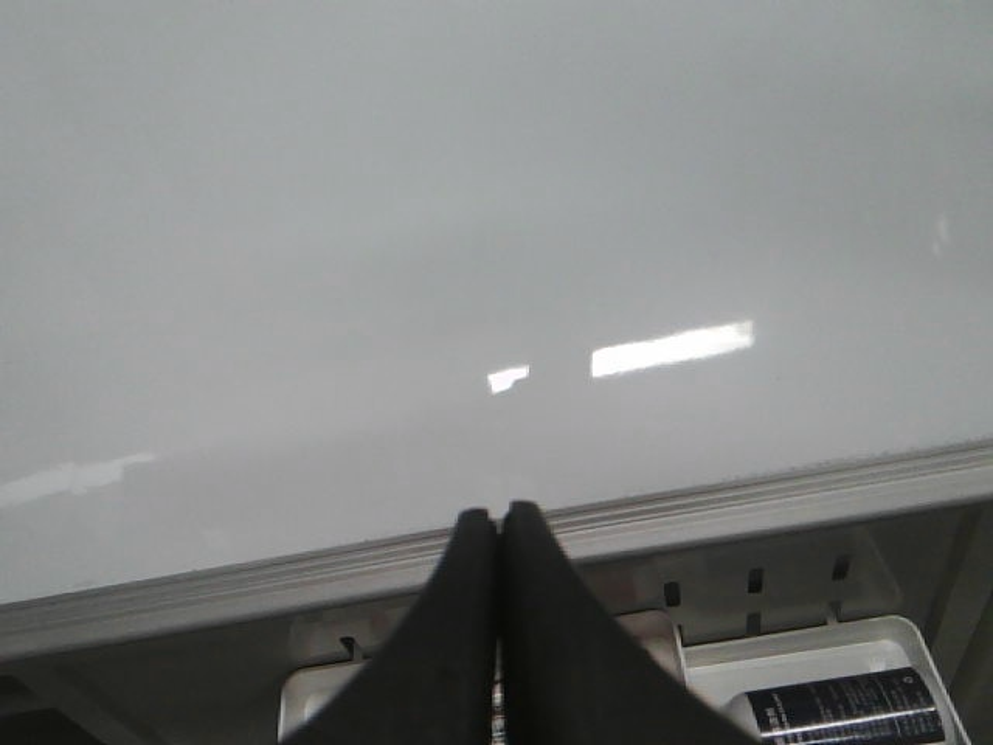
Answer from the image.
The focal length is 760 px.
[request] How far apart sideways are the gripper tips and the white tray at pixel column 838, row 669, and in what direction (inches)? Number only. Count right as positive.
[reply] 6.7
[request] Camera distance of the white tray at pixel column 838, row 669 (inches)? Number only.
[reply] 15.0
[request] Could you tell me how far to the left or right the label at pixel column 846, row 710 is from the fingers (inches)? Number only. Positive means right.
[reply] 6.5
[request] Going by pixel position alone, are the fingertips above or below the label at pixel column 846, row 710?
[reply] above
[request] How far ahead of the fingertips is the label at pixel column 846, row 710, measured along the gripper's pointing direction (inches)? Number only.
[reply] 7.1
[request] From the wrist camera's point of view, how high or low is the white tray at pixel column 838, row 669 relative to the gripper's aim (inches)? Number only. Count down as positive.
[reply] 8.2
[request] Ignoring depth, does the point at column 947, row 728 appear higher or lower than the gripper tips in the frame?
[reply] lower
